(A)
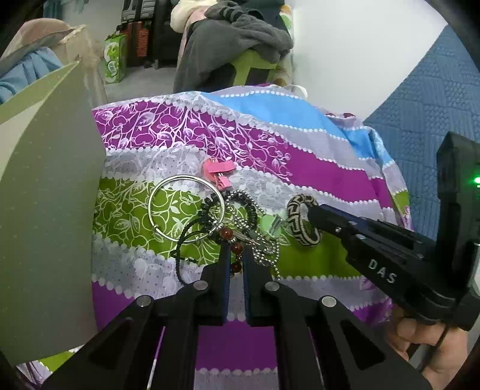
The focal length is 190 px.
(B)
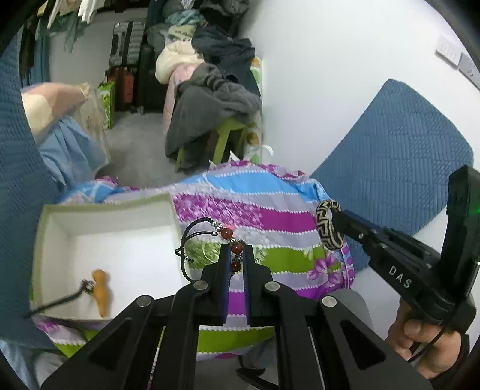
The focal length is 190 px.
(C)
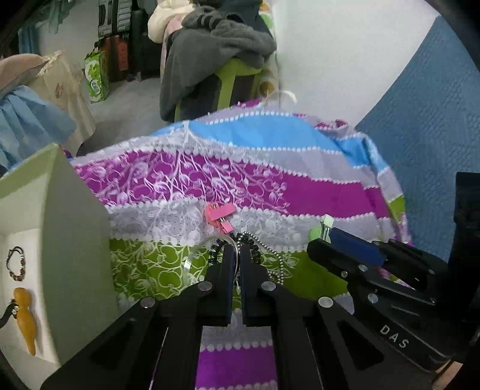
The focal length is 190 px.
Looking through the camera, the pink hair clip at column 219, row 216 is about 190 millimeters away.
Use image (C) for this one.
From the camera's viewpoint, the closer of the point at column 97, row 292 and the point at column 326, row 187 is the point at column 97, row 292.
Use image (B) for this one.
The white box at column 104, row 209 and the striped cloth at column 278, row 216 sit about 398 millimeters from each other.
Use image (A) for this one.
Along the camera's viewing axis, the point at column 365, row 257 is 84 millimeters out.
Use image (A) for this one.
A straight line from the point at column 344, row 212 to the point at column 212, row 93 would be 278 millimeters long.
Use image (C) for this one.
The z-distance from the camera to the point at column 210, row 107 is 642 millimeters.
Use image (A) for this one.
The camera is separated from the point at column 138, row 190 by 148 millimeters.
